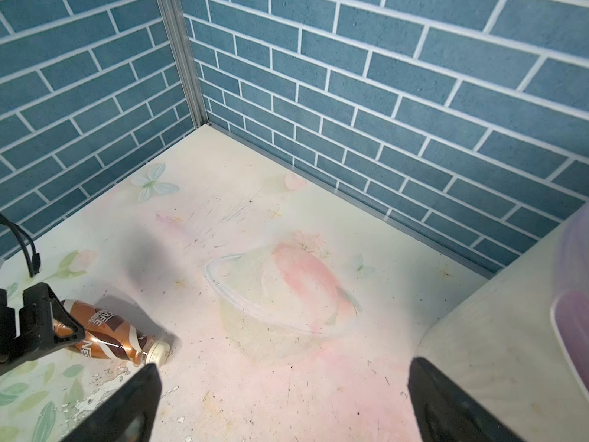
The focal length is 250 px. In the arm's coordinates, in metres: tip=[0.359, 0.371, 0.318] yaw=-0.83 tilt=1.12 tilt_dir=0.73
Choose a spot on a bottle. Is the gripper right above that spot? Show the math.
Bottle: pixel (113, 338)
Spot straight below the gripper: (277, 417)
Offset right in the picture ≈ -0.226 m
Offset up in the picture ≈ 0.078 m
Picture right, in the arm's axes = (cos(yaw), sin(yaw)) = (cos(-0.83), sin(-0.83)) = (0.675, -0.738)
Picture up, in the arm's axes = (-sin(yaw), cos(yaw)) = (0.738, 0.675)
Move = offset right × picture right + offset up × picture up = -0.226 × (0.675, -0.738) + 0.078 × (0.738, 0.675) = (-0.095, 0.219) m
Target = tip + move = (0.359, 0.371) + (-0.095, 0.219) = (0.264, 0.590) m
Length of the move = √((-0.095)² + 0.219²) = 0.239 m
Lined up (within 0.02 m)? 0.239 ≥ 0.02, so no
